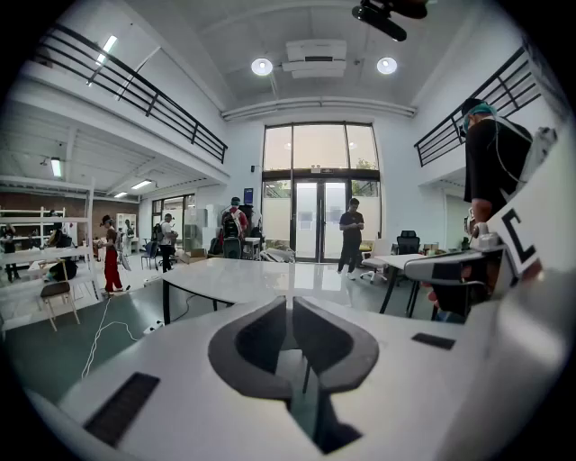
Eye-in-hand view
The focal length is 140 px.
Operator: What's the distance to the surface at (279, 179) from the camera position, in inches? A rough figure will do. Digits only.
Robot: 161
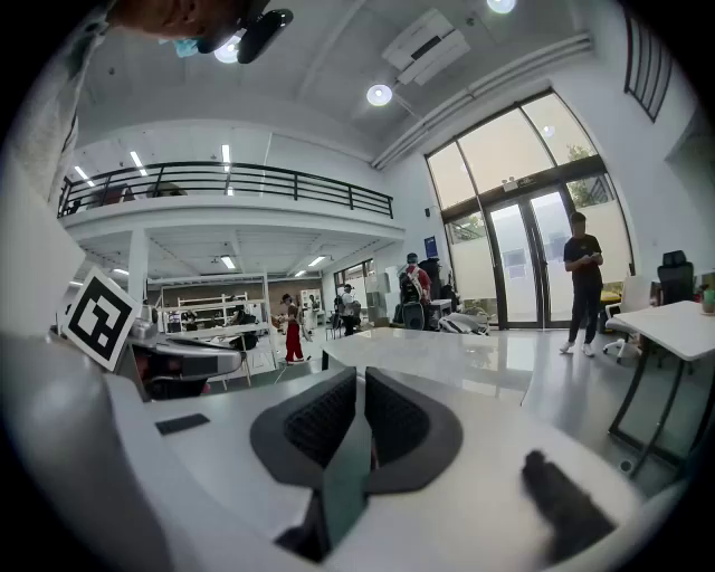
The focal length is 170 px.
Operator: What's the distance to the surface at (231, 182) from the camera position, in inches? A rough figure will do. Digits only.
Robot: 94
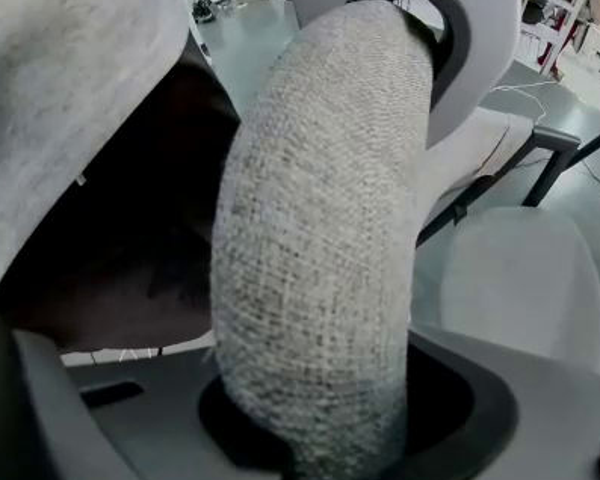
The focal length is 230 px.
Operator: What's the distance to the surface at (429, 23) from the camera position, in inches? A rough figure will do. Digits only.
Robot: 67
